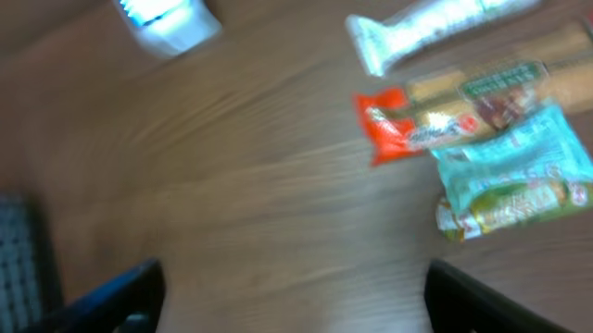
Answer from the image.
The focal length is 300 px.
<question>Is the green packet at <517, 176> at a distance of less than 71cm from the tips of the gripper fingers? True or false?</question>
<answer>true</answer>
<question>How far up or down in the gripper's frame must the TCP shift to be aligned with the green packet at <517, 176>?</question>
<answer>6.2cm down</answer>
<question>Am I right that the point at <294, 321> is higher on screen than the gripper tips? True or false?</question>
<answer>false</answer>
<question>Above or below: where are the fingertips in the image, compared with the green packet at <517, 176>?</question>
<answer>below</answer>
